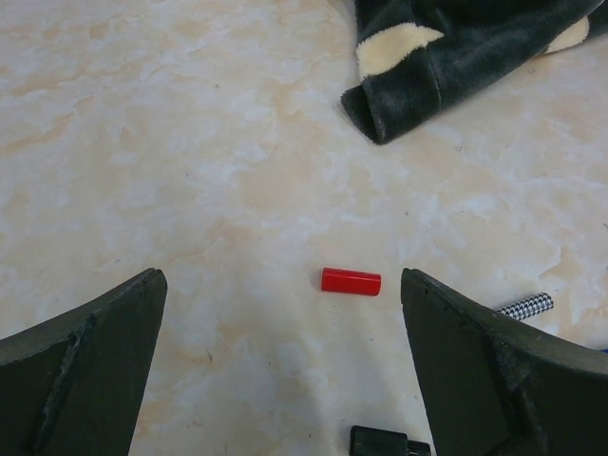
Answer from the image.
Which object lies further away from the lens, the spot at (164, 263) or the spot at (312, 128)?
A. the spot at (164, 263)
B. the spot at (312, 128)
B. the spot at (312, 128)

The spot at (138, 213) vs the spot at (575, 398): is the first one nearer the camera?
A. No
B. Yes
A. No

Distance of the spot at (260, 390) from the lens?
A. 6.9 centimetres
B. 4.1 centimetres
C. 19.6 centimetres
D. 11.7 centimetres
C. 19.6 centimetres

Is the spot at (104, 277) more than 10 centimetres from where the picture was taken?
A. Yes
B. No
A. Yes

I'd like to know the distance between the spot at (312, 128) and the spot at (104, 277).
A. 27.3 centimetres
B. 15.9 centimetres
B. 15.9 centimetres

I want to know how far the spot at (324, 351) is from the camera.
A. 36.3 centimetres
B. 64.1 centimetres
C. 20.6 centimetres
C. 20.6 centimetres

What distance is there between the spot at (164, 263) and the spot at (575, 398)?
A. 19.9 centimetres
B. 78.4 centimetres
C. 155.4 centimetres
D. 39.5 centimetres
A. 19.9 centimetres

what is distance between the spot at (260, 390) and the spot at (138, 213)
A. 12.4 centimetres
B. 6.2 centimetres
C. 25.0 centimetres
A. 12.4 centimetres

